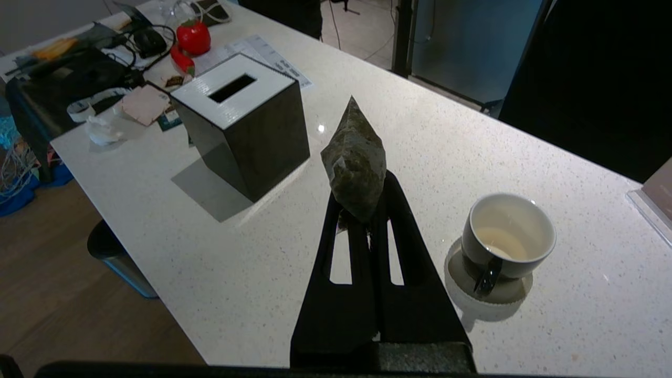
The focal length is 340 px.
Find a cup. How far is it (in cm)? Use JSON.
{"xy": [510, 230], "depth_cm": 40.0}
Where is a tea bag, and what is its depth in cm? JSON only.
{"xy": [353, 153], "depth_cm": 9.5}
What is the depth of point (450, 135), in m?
0.59
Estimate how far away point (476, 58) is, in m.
1.59
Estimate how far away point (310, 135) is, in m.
0.63
